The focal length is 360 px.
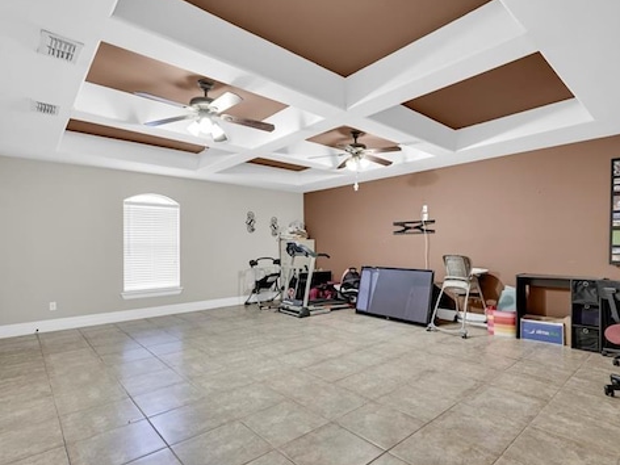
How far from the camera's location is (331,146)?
235 inches

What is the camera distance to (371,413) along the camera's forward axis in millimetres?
2716

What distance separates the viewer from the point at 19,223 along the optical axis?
5.33m

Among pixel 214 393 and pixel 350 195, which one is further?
pixel 350 195

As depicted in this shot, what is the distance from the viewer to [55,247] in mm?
5626

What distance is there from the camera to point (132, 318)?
20.5ft

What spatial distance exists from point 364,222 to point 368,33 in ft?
16.2

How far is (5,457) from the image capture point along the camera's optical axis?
221 cm

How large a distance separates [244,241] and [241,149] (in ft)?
9.72

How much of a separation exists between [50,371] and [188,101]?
325 centimetres

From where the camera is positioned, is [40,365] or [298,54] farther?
[40,365]

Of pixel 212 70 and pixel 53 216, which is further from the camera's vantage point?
pixel 53 216

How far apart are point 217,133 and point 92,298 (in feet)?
12.5

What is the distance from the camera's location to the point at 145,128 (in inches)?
170

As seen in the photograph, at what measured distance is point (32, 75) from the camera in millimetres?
2916

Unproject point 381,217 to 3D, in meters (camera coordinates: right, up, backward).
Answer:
(1.45, 0.30, -7.23)

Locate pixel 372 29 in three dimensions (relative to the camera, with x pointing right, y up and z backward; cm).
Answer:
(49, 159, -285)

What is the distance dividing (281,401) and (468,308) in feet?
13.1

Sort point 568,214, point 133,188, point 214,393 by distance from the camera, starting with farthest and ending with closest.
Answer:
point 133,188
point 568,214
point 214,393

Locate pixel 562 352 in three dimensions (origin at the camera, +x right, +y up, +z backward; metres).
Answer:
(3.02, -1.44, -4.17)

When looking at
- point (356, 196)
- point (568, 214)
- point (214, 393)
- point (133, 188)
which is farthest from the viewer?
point (356, 196)

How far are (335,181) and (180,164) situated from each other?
10.2 feet

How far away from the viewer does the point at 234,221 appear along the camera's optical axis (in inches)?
302
